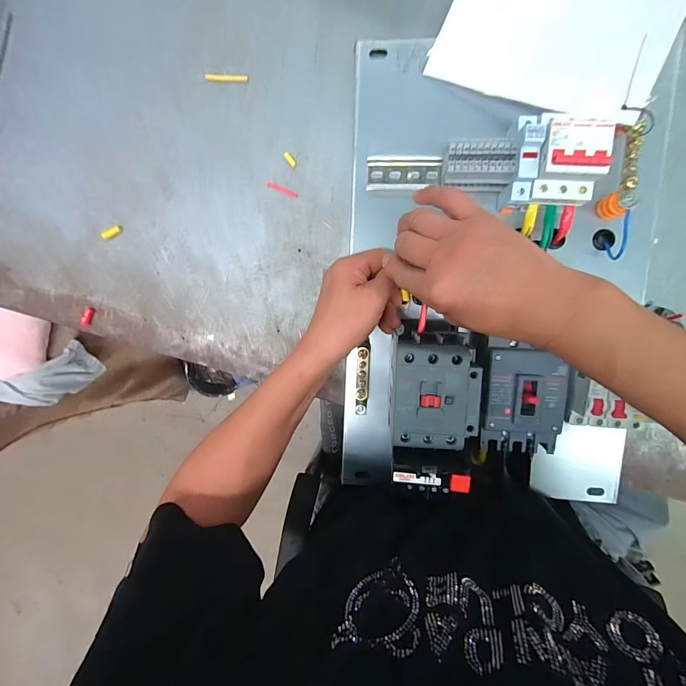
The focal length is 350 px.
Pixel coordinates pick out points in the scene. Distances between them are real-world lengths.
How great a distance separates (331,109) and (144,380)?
80.6 cm

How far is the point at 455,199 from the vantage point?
0.28 meters

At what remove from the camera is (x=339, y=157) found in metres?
0.40

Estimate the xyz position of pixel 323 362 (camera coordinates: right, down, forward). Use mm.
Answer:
(-19, 19, 333)

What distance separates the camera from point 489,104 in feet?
1.20

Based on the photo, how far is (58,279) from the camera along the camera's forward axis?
454 millimetres

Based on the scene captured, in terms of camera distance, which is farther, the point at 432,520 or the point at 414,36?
the point at 432,520

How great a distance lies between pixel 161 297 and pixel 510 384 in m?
0.42

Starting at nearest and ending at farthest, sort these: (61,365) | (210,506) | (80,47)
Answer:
(210,506) → (80,47) → (61,365)

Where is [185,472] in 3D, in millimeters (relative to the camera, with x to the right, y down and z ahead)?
(-156, 128, 349)

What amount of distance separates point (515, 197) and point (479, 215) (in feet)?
0.36

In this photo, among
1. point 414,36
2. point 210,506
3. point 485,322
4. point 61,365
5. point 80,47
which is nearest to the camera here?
point 485,322

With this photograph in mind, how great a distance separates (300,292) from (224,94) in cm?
24.6

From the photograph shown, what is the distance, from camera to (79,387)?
695 mm

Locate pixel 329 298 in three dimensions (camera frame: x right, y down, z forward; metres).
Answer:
(-0.013, -0.043, 0.342)

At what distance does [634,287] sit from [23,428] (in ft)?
3.16

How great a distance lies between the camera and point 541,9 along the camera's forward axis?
1.161 ft

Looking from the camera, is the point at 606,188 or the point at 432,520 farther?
the point at 432,520

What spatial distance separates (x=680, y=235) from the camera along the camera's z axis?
38.7cm

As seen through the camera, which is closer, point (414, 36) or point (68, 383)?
point (414, 36)

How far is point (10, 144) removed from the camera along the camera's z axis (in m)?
0.44

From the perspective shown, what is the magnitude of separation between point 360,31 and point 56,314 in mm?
505

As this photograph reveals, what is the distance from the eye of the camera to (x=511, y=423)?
1.146 ft
